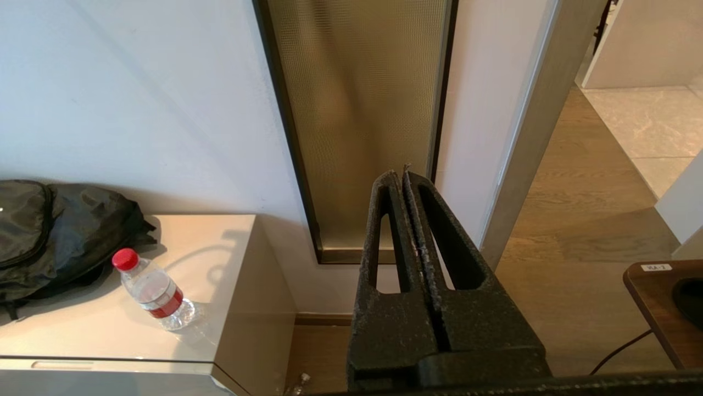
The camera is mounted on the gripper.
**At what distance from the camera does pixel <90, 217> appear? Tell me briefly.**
It's roughly 719 millimeters from the lens.

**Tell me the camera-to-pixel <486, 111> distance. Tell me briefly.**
Pixel <486, 111> sits about 609 millimeters away.

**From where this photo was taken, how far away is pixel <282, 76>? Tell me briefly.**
The camera is 586 millimeters from pixel <282, 76>.

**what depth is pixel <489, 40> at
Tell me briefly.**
It's 517 millimeters away.

